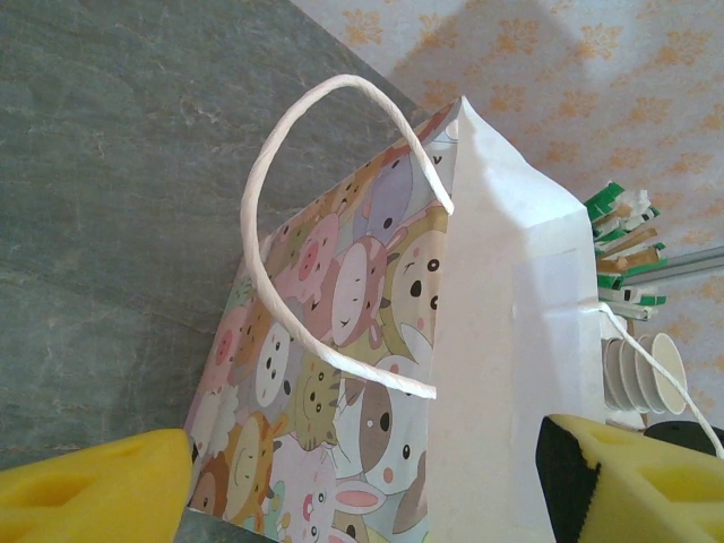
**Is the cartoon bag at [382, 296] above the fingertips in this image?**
Yes.

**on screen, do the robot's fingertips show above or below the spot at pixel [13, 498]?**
In the frame, the robot's fingertips are above the spot at pixel [13, 498].

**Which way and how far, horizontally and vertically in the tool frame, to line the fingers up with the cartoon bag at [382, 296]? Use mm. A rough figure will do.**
Move 9 mm to the right and 21 mm down.

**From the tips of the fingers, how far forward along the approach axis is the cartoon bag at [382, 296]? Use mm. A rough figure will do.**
Approx. 99 mm.

